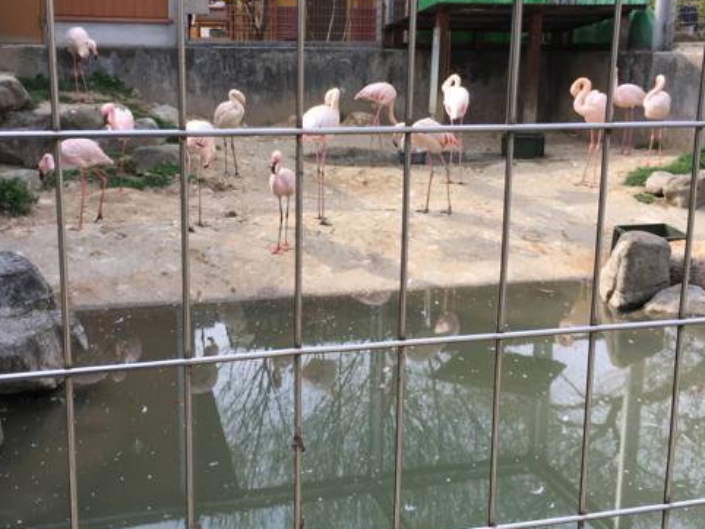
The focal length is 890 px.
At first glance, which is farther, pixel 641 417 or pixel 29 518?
pixel 641 417

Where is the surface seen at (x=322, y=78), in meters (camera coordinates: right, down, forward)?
(-0.32, -1.98, 9.39)

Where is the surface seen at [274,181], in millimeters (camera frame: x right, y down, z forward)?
(-471, -497, 5341)

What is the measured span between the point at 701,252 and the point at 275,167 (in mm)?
2459

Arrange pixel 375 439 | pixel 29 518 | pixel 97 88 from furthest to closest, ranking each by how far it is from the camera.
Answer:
pixel 97 88, pixel 375 439, pixel 29 518

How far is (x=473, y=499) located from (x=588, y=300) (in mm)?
2191

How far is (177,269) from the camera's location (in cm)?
498

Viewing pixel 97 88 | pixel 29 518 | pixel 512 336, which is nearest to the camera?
pixel 512 336

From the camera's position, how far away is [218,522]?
2.57 meters

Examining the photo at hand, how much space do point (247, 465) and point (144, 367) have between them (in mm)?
1873

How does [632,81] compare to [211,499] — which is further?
[632,81]

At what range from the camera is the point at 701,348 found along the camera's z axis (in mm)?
4024

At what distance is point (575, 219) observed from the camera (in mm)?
6205

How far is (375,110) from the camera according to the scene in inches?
379

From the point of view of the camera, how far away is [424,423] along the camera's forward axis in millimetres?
3232

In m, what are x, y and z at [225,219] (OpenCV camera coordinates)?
(-0.86, -0.30, 6.01)

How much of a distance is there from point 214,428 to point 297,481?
80.1 inches

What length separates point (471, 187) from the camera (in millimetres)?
7250

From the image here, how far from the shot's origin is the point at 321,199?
601cm

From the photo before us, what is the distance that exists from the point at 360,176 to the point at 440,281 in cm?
273

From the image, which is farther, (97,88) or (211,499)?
(97,88)

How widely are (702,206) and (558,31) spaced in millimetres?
4242

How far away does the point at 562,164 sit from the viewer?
27.2 feet
